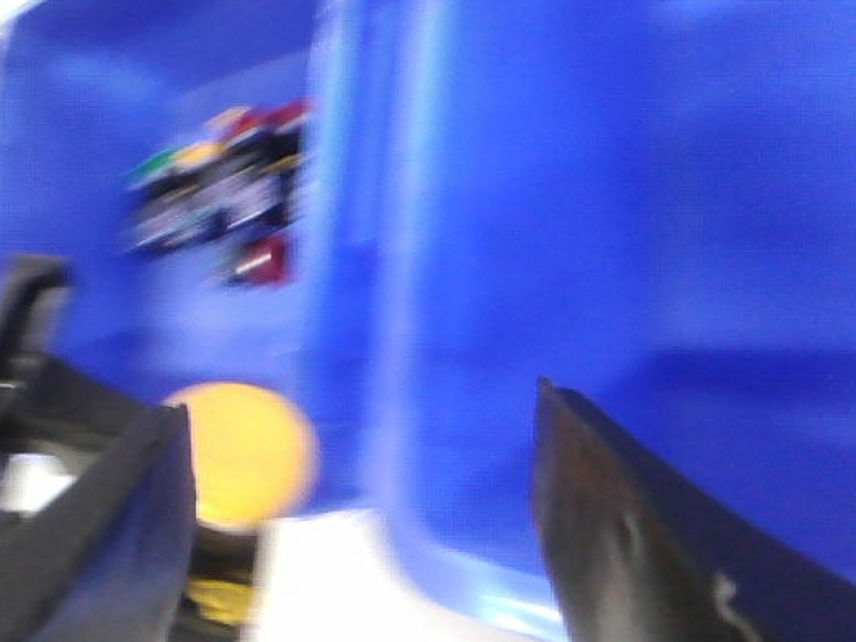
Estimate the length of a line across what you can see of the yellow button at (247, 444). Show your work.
Physical size ≈ 3.4 cm
Opposite edges: (231, 382), (268, 518)
Apparent size = sqrt((268 - 231)^2 + (518 - 382)^2) = 141 px
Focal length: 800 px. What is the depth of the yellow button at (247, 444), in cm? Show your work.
Distance from the camera = focal length * physical size / apparent size = 800 * 3.4 / 141 = 19.3 cm
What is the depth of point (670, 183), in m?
0.348
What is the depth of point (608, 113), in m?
0.321
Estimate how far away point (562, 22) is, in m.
0.305
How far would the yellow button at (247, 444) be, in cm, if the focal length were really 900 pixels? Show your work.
Distance from the camera = focal length * physical size / apparent size = 900 * 3.4 / 141 = 21.7 cm
